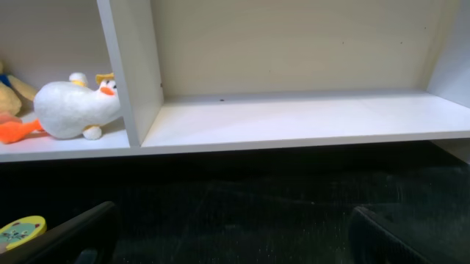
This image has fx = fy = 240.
What's the lateral misalignment of the white plush duck relative to the jaws?
Answer: 0.205 m to the left to line up with the white plush duck.
Along the direction of approach, how far does the white plush duck lie ahead of the tips?
Answer: Estimated 0.203 m.
